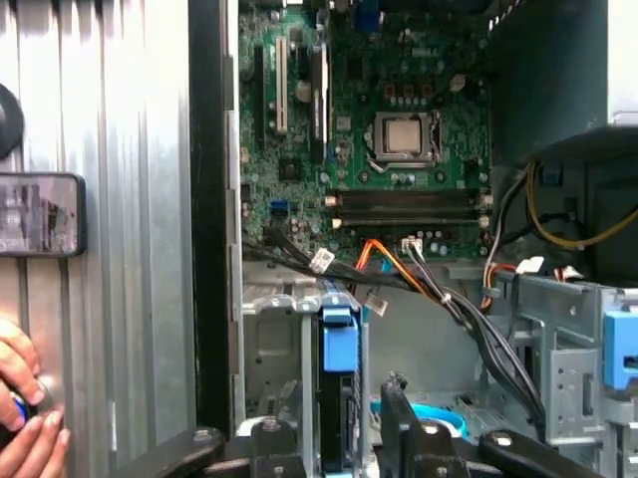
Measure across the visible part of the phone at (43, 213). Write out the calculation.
Real size ~ 7.9 cm
Endpoints: (43, 172), (43, 256)
Size in pixels = 256 - 172 = 84 px
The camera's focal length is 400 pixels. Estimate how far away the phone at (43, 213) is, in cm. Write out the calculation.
Distance from the camera = focal length * real size / size in pixels = 400 * 7.9 / 84 = 37.6 cm
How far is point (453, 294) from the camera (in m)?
0.341
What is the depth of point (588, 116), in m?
0.263
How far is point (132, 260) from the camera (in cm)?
38.5
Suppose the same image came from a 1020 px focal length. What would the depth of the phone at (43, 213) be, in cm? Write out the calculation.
Distance from the camera = focal length * real size / size in pixels = 1020 * 7.9 / 84 = 95.9 cm
